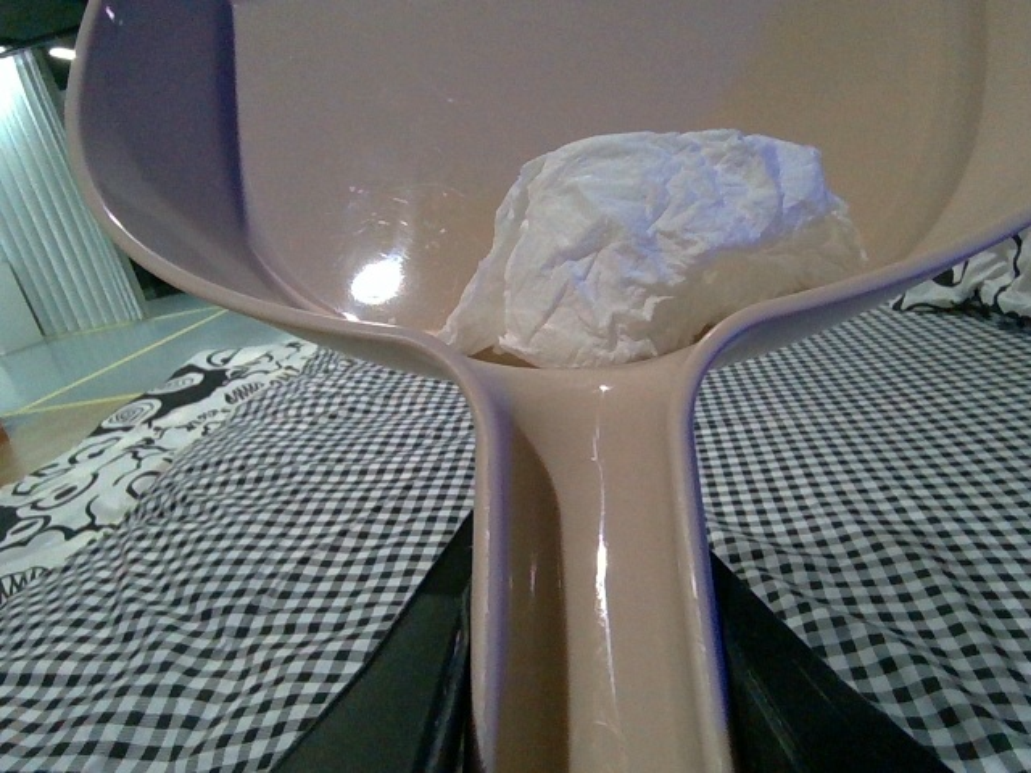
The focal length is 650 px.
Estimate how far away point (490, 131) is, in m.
0.184
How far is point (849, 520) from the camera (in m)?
0.597
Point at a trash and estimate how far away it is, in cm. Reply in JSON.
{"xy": [661, 250], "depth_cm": 11.3}
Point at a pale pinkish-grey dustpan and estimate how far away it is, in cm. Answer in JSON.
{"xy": [321, 144], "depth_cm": 19.2}
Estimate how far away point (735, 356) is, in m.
0.090
